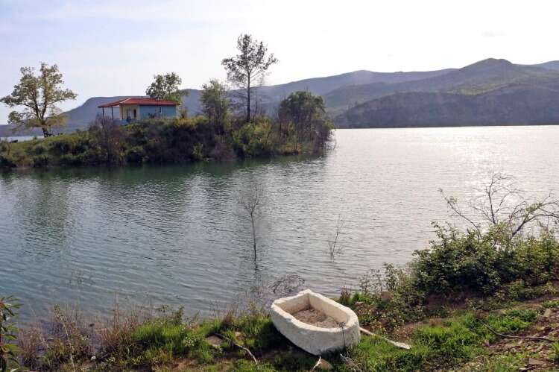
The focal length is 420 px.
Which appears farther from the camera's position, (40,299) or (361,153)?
(361,153)

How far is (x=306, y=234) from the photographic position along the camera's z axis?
20469 mm

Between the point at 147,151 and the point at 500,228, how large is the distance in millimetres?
55723

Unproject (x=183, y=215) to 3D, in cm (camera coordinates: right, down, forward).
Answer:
(-589, 179, 2611)

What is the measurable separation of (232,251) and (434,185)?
20.1m

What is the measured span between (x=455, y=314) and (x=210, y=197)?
24525 mm

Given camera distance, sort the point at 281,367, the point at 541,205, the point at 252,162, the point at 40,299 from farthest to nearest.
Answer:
the point at 252,162 > the point at 40,299 > the point at 541,205 > the point at 281,367

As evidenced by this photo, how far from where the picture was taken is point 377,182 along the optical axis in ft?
116

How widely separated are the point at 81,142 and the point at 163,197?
116ft

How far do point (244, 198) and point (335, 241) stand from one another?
13048 millimetres

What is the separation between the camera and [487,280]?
33.4 feet

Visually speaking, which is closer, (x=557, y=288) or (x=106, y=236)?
(x=557, y=288)

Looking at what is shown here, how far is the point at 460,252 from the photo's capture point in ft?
36.1

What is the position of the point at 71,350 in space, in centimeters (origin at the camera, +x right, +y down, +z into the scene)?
(-461, 363, 941)

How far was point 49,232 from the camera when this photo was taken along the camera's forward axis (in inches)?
915

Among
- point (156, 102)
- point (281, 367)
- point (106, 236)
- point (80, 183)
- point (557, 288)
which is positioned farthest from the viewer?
point (156, 102)

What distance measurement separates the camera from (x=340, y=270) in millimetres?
15617

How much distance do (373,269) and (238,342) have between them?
753 cm

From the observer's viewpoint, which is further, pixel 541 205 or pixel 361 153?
pixel 361 153

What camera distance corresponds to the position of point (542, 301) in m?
9.13

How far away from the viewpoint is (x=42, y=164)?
193 ft

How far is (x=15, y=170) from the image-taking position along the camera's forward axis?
5644 cm

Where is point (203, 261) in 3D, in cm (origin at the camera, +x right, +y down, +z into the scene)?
(-312, 308, 1736)
